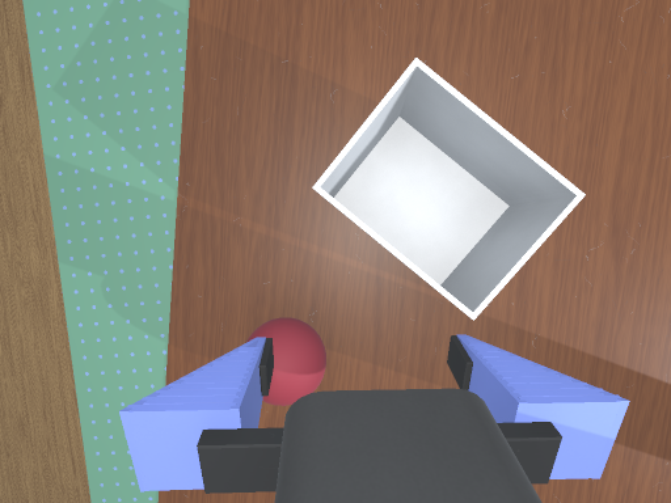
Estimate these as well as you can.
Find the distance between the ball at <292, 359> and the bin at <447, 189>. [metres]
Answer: 0.155
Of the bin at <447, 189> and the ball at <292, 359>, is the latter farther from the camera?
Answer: no
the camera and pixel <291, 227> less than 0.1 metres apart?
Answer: no
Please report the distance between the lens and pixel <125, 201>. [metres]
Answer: 0.271
